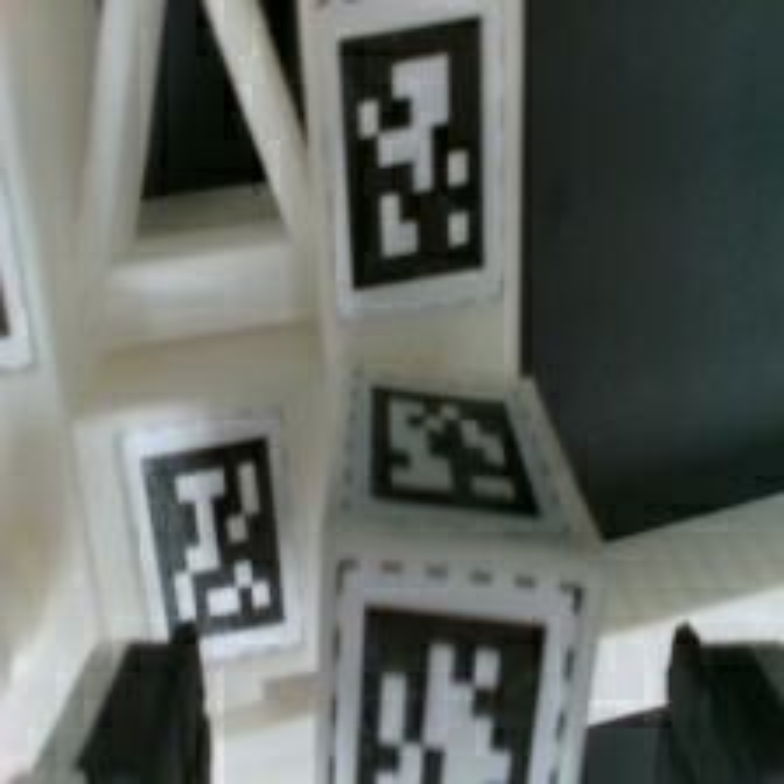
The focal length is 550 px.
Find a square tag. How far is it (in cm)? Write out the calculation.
Position in the image: (211, 505)
Edge pixels: (141, 547), (287, 531)
Size in the image = sqrt((287 - 141)^2 + (547 - 531)^2) = 147 px
Physical size: about 2.4 cm
Distance from the camera = focal length * physical size / size in the image = 550 * 2.4 / 147 = 9.0 cm
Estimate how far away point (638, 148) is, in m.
0.179
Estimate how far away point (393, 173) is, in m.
0.083
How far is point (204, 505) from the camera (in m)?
0.093
